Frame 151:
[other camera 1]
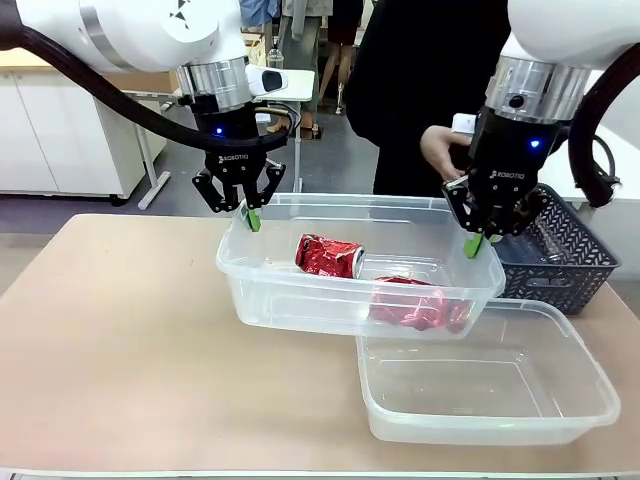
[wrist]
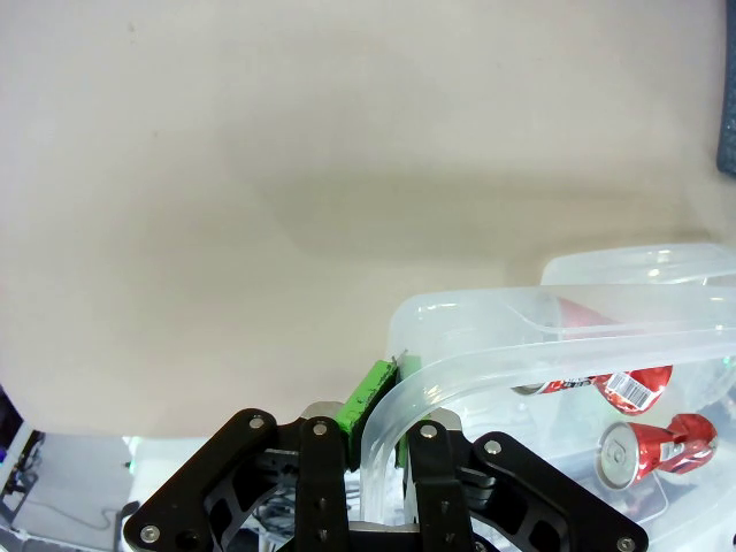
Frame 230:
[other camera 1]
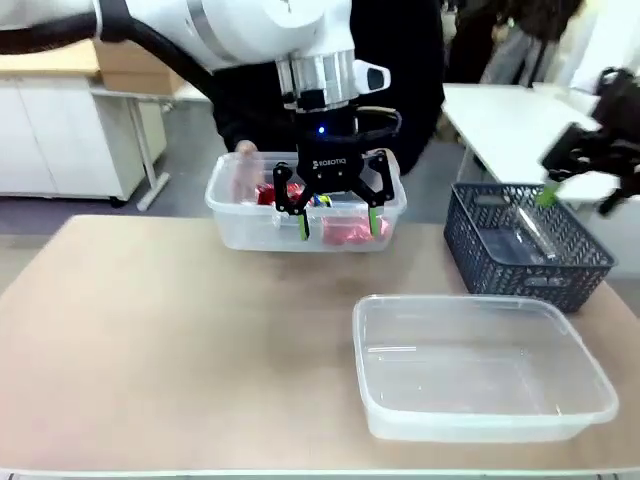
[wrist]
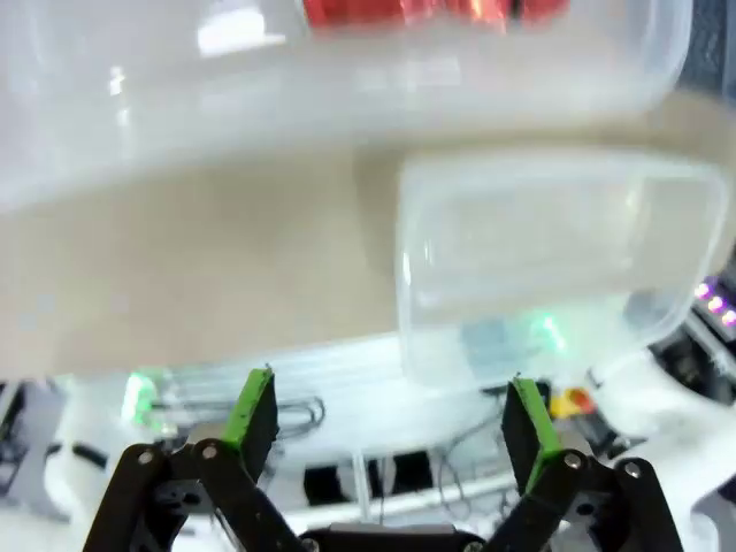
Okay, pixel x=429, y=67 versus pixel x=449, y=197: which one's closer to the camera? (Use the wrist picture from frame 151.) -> Pixel x=429, y=67.
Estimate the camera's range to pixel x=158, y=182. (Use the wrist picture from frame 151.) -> 305 millimeters.
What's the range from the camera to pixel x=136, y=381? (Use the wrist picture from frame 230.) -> 601 millimeters.
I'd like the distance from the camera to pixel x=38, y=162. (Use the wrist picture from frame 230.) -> 282 millimeters.
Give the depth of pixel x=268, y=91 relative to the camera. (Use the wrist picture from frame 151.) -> 283 millimeters.
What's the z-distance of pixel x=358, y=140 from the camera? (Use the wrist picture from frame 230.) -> 327 millimeters.
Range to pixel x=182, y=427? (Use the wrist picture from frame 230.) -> 671 millimeters.
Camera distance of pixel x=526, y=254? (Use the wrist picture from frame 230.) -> 417 millimeters.
